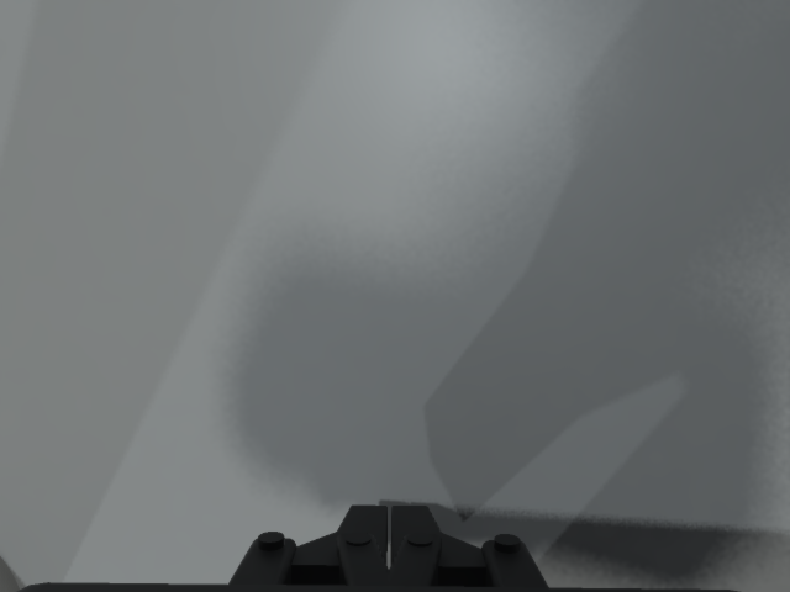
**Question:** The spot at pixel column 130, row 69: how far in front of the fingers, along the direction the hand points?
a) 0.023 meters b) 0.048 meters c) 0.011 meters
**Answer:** a

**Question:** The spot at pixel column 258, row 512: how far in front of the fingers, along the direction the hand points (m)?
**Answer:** 0.020 meters.

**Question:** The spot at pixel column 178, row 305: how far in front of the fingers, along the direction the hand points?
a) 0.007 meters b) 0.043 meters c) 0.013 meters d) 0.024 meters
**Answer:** d

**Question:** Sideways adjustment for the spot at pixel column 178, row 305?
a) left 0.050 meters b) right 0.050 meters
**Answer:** a

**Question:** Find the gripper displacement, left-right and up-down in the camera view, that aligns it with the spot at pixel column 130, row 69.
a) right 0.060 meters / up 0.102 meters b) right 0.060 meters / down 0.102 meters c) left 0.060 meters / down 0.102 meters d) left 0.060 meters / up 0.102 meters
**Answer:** d

